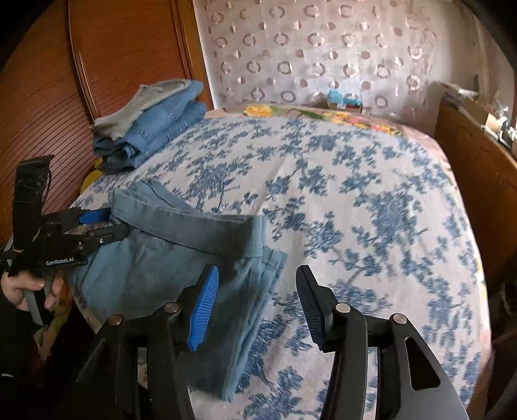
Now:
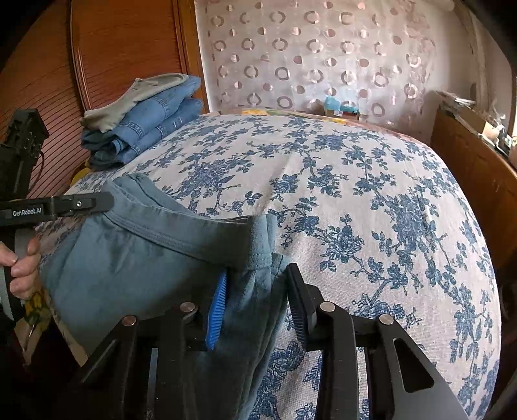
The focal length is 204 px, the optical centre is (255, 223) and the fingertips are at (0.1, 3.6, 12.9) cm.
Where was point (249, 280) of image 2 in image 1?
[243, 265]
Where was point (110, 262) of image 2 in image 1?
[129, 256]
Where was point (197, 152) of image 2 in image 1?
[202, 155]
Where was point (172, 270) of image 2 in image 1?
[182, 261]
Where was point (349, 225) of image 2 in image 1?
[331, 221]
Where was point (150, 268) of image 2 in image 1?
[163, 260]
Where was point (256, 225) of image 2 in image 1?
[252, 223]
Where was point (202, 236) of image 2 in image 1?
[206, 233]
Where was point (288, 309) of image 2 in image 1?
[275, 290]
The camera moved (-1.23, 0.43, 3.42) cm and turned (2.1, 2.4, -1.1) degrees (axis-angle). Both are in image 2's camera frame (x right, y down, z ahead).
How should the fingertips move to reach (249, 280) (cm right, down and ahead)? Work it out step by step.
In image 1: (243, 265)
Lens distortion: small
Corrected for the turn = (243, 265) rotated by (-2.1, -2.4, 1.1) degrees = (233, 273)
Disparity in x = 233 - 249 = -16 px
Pixels from centre = 233 - 255 = -22 px
Depth = (focal length * move right - pixels from centre * move ahead) / disparity = (204 * (-1.23) - (-22) * 3.42) / (-16) = (-250.92 - (-75.24)) / (-16) = -175.68 / (-16) = 11.0 cm
Right of the camera = (x - centre x) * depth / focal length = (249 - 255) * 11.0 / 204 = -0.3 cm
Down from the camera = (y - centre y) * depth / focal length = (280 - 223) * 11.0 / 204 = 3.1 cm
Offset = (right, down, depth) - fingertips = (-0.3, 3.1, 11.0) - (0.1, 3.6, 12.9) = (-0.4, -0.5, -1.9) cm
Would closing now pinch that exact spot? yes
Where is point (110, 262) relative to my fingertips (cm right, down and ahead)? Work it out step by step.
In image 1: (129, 256)
Lens distortion: too large to triangulate
Depth by eye: about 13.8 cm
Right of the camera: about -12.3 cm
Down from the camera: about 3.3 cm
Offset = (right, down, depth) - fingertips = (-12.3, 3.3, 13.8) - (0.1, 3.6, 12.9) = (-12.4, -0.3, 0.9) cm
Would closing now pinch that exact spot? no
